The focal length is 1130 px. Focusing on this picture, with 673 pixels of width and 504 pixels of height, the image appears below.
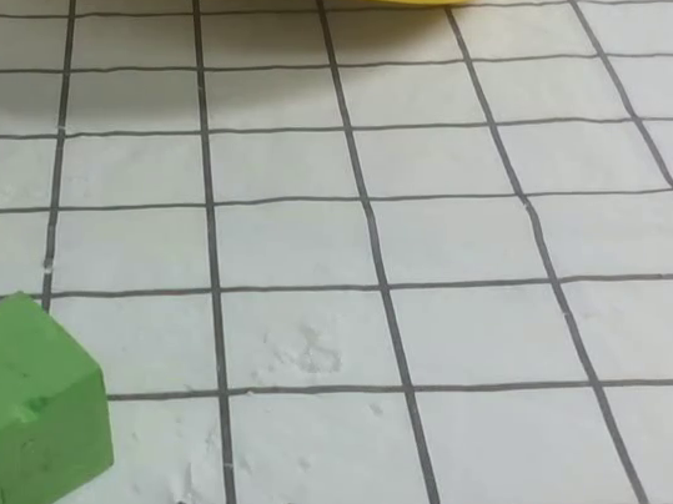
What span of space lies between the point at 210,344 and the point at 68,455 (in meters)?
0.062

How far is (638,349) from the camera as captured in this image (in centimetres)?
31.0

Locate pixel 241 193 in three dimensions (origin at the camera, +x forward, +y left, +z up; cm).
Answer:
(35.0, 2.9, 1.8)

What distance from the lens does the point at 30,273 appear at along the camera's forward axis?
12.42 inches

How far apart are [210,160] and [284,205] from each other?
33mm

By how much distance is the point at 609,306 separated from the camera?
0.323m

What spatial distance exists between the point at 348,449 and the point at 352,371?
0.088 feet

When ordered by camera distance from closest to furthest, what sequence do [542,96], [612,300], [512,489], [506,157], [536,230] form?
[512,489] → [612,300] → [536,230] → [506,157] → [542,96]

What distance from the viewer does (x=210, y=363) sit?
29.3 cm

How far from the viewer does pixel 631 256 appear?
0.340m

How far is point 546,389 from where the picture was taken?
296 millimetres

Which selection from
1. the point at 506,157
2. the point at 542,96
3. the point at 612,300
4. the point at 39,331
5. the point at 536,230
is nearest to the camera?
the point at 39,331

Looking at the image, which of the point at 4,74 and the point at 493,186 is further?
the point at 4,74

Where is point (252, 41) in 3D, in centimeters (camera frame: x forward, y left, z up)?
(42.2, 3.1, 7.7)

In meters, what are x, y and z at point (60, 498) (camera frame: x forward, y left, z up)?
(0.254, 0.064, -0.057)

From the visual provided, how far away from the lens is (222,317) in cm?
30.7

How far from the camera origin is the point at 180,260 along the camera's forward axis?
32.5cm

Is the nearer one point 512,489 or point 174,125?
point 512,489

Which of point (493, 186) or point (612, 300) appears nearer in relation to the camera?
point (612, 300)

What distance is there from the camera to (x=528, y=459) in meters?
0.278

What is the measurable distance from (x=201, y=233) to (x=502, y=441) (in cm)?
10.9

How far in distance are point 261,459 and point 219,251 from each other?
79mm
